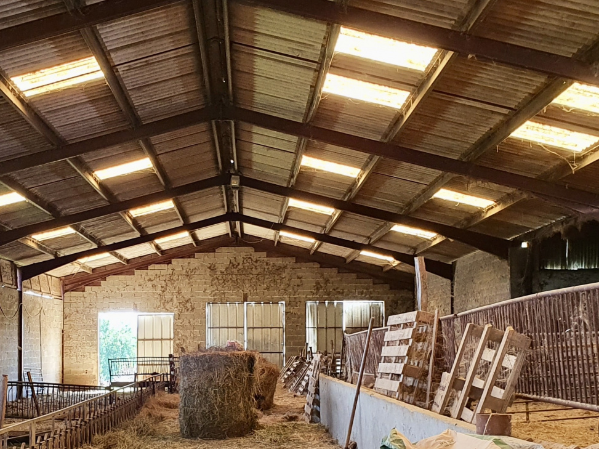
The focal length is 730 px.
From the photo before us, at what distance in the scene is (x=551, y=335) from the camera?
19.8 ft

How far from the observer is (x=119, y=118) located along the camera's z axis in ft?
45.4

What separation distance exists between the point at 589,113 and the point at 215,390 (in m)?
7.01

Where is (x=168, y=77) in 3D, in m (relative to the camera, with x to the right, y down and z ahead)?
(-2.28, -2.51, 12.84)

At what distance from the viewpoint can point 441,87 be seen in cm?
1159

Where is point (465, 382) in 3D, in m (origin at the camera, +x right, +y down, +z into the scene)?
(1.41, 1.37, 6.47)

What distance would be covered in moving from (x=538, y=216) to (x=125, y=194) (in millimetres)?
10110

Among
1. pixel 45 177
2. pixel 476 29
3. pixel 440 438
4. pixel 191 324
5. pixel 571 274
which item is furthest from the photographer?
pixel 191 324

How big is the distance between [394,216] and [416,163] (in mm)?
5470

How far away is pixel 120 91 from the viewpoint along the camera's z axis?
12528mm

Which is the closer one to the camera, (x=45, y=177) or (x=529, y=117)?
(x=529, y=117)

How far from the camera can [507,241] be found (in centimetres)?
1980

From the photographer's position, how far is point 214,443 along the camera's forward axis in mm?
11560

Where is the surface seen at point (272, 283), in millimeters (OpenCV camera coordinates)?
(-1124, 2377, 29540)

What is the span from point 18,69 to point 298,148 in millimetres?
7289

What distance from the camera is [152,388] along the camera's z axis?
17.7 metres

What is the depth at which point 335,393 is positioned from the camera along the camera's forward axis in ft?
43.5

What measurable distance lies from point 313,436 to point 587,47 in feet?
23.5

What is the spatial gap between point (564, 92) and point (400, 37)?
8.70ft

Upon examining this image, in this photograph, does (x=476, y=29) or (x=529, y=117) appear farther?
(x=529, y=117)

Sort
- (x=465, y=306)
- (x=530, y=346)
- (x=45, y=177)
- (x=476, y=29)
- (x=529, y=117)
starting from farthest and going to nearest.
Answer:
(x=465, y=306) → (x=45, y=177) → (x=529, y=117) → (x=476, y=29) → (x=530, y=346)

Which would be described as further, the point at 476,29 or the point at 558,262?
the point at 558,262

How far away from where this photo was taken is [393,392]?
9.32 m
